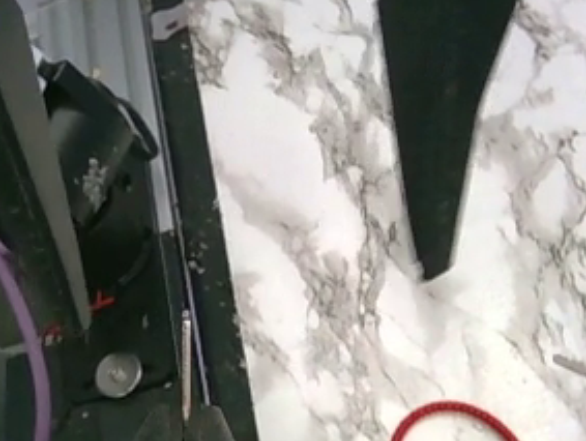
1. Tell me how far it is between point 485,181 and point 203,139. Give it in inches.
It's about 7.8 inches.
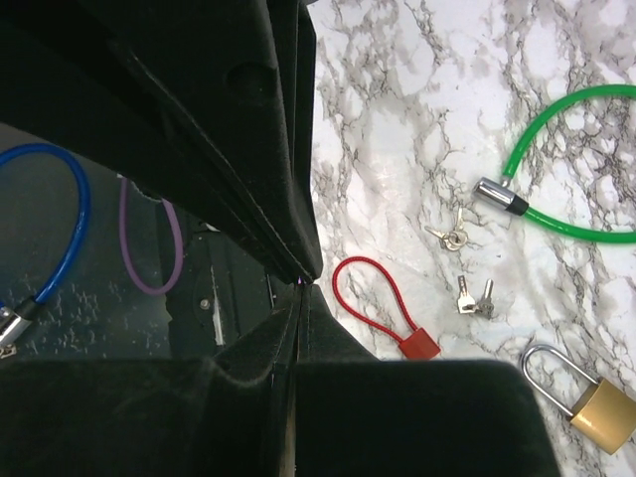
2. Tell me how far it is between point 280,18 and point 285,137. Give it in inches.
It's about 1.4 inches.
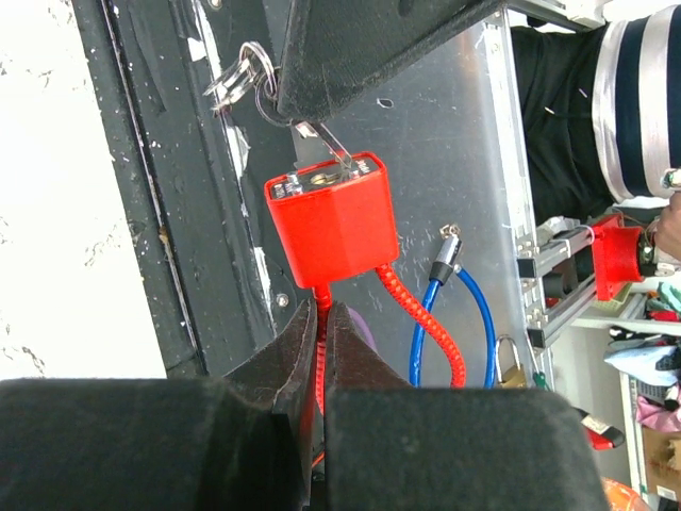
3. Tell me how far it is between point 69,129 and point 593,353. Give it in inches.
It's about 84.7 inches.
